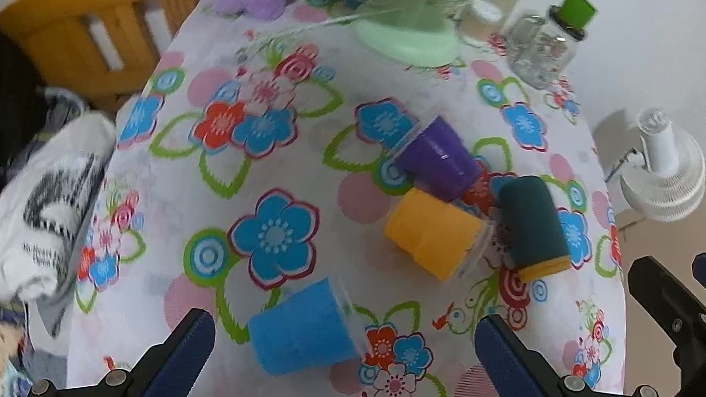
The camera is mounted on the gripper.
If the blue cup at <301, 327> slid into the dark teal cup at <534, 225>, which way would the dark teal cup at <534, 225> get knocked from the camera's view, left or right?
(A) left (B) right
(B)
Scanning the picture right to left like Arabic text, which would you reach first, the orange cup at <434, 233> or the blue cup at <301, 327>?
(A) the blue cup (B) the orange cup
(B)
